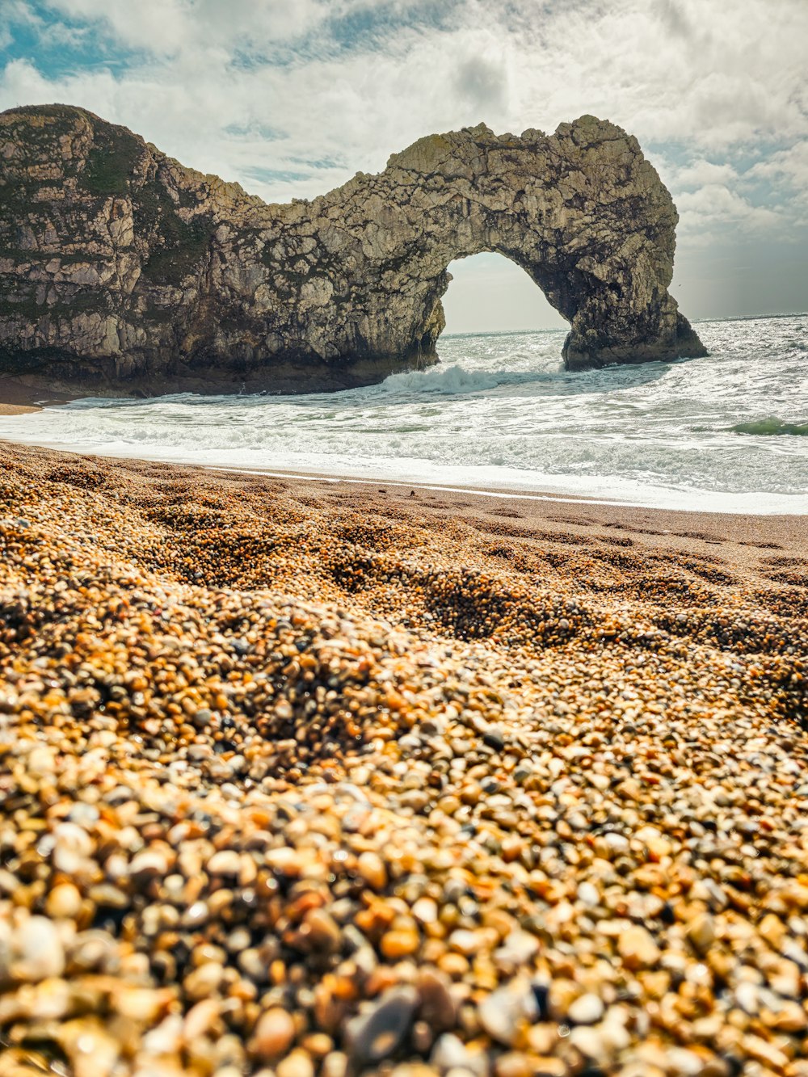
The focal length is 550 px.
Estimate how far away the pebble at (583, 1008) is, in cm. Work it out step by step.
Endpoints: (568, 1008), (604, 1008)
Actual span ≈ 9.7 cm
Span in the image = 604 - 568 = 36 px
Distance from the camera = focal length × actual span / span in the image = 550 × 9.7 / 36 = 148.2 cm
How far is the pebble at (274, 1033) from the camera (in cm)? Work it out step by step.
Endpoints: (285, 1010), (261, 1058)
Actual span ≈ 13.2 cm
Span in the image = √((285 - 261)² + (1058 - 1010)²) = 54 px
Distance from the camera = focal length × actual span / span in the image = 550 × 13.2 / 54 = 134.4 cm
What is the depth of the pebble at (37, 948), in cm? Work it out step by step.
Endpoints: (36, 915), (36, 980)
Actual span ≈ 16.6 cm
Span in the image = 980 - 915 = 65 px
Distance from the camera = focal length × actual span / span in the image = 550 × 16.6 / 65 = 140.5 cm
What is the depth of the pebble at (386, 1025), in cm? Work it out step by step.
Endpoints: (348, 1050), (418, 996)
Actual span ≈ 22.2 cm
Span in the image = √((418 - 348)² + (1050 - 996)²) = 88 px
Distance from the camera = focal length × actual span / span in the image = 550 × 22.2 / 88 = 138.8 cm
